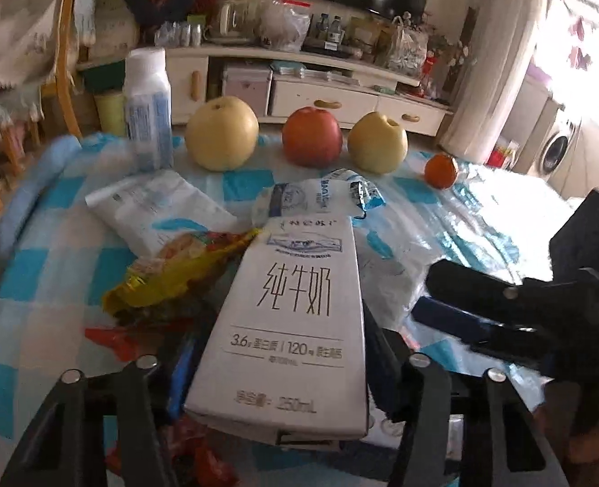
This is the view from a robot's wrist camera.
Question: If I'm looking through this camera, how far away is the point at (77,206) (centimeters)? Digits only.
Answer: 20.9

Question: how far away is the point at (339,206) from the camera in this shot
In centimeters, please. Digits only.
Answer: 21.2

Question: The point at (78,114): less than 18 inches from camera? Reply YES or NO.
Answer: NO.

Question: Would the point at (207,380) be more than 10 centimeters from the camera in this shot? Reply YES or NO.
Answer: NO.

